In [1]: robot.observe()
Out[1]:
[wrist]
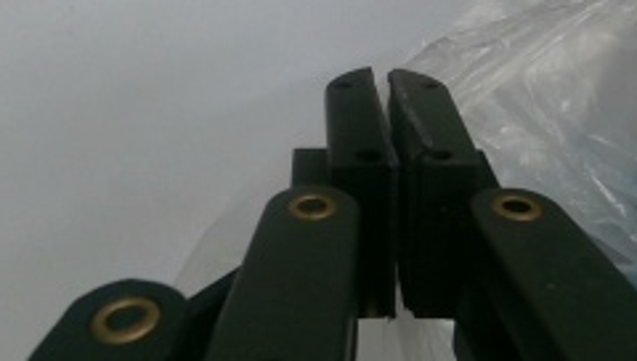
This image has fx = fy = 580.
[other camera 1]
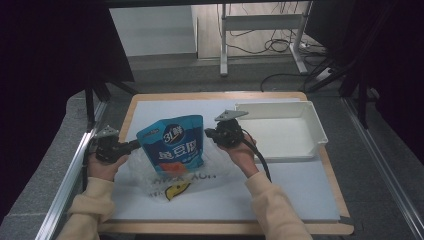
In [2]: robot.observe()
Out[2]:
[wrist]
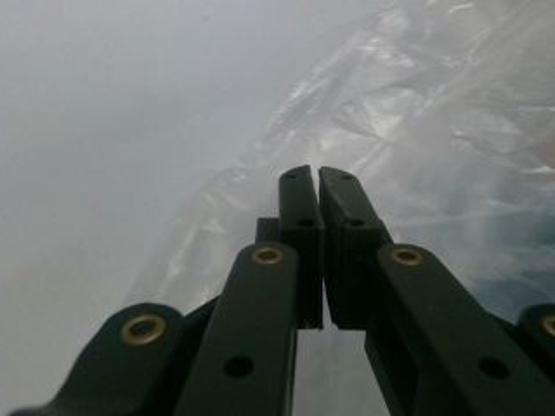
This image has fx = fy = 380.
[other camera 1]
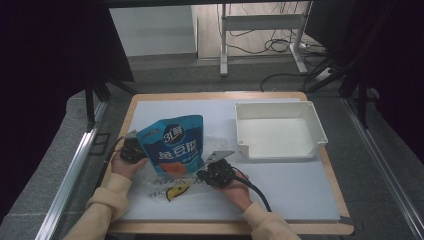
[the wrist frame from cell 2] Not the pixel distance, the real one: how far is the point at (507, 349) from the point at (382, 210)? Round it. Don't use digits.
Nine centimetres
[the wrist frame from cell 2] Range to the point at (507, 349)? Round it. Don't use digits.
Five centimetres
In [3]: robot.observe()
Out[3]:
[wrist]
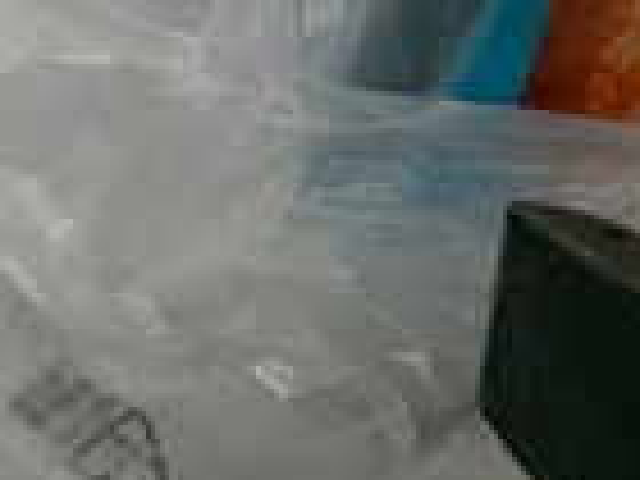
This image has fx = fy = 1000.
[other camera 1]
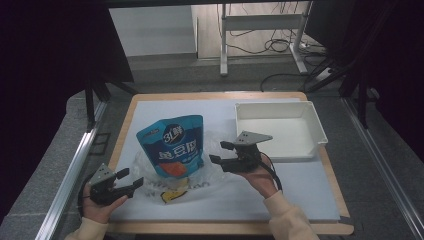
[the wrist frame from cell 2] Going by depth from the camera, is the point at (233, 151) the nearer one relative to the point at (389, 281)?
No
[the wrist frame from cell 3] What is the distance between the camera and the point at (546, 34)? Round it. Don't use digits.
Sixteen centimetres
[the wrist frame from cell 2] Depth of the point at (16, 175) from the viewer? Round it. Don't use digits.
Thirteen centimetres
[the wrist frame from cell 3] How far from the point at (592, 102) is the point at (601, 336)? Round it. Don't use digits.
Eight centimetres
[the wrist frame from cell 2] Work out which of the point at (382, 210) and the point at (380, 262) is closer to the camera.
The point at (380, 262)
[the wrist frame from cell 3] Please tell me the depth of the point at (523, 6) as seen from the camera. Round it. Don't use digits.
Fifteen centimetres
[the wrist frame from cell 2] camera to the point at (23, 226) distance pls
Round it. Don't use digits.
Twelve centimetres
